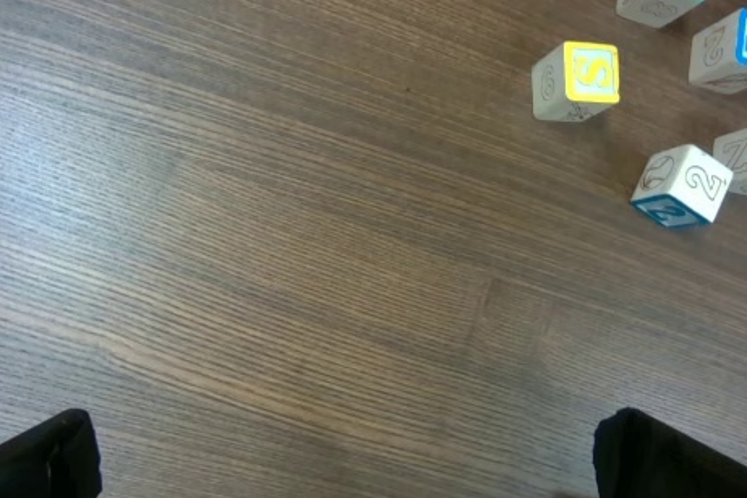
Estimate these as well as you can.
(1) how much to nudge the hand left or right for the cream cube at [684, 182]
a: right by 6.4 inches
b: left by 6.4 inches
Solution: a
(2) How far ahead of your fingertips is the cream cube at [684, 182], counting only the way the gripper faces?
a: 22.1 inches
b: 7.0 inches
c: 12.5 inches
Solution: b
